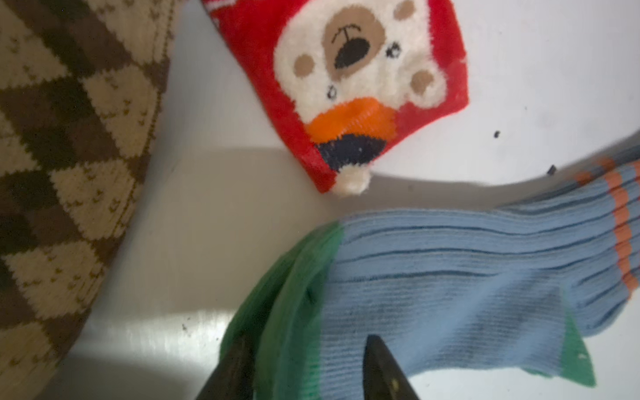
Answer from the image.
Query: From where the camera is, is pixel 546,188 the more distant one compared to pixel 83,231?
Result: yes
Query: i need the depth for pixel 186,196
Round it.
Result: 0.10 m
Query: Pixel 402,207 closer than pixel 583,356?
Result: yes
Query: Who is nearer to the camera, pixel 33,171 or pixel 435,188?
Result: pixel 33,171
Query: Could you work out the distance between pixel 83,231 and pixel 583,356? Round it.
Result: 0.23 m
